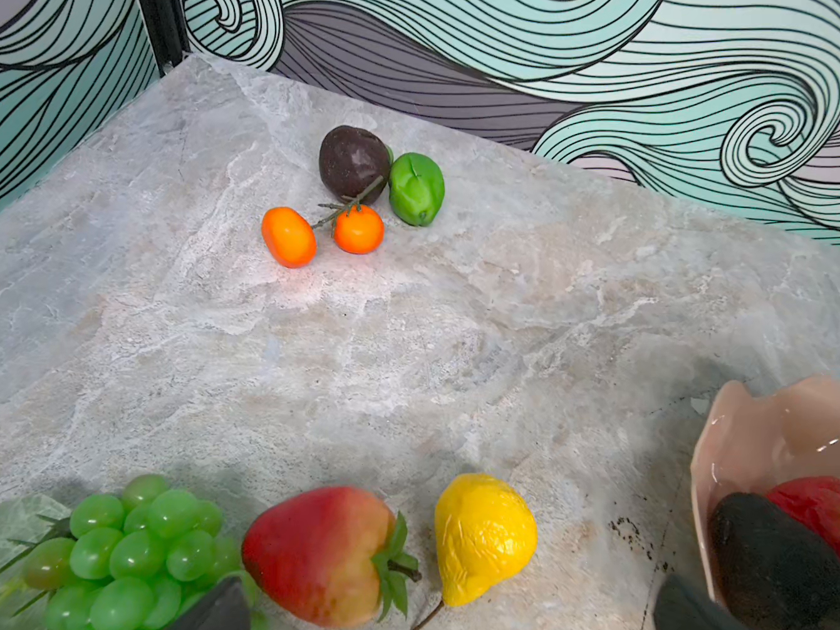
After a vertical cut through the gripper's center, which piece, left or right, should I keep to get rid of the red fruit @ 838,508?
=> left
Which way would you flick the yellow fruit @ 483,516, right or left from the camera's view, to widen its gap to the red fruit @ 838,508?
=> left
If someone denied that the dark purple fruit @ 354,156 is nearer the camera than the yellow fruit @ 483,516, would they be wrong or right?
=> right
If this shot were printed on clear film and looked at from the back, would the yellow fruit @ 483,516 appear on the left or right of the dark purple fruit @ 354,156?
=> left
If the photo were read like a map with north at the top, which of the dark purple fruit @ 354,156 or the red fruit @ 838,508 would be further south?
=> the red fruit
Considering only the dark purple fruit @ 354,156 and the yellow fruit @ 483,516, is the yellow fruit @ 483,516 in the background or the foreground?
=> the foreground
